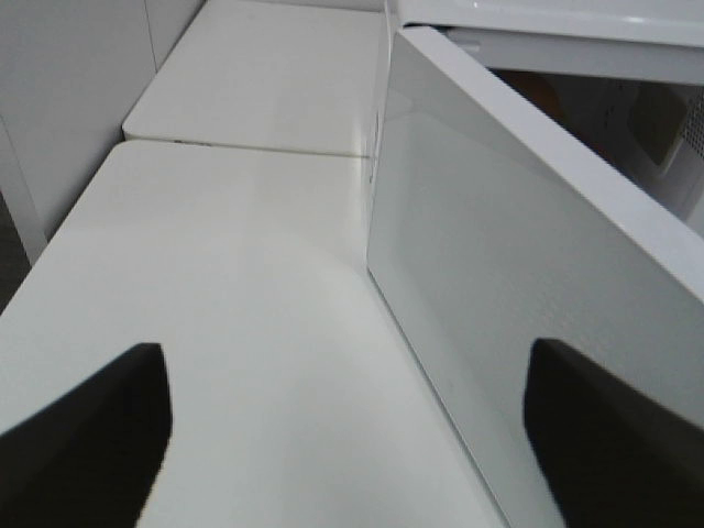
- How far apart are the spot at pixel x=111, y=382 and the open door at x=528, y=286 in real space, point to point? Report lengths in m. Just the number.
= 0.261
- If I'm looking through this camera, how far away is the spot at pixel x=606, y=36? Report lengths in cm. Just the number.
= 41.7
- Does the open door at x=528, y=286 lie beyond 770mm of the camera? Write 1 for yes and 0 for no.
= 0
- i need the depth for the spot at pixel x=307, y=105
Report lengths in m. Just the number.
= 0.830
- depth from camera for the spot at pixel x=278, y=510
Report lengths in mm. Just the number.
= 384
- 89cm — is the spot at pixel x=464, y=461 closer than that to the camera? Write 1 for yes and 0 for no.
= 1
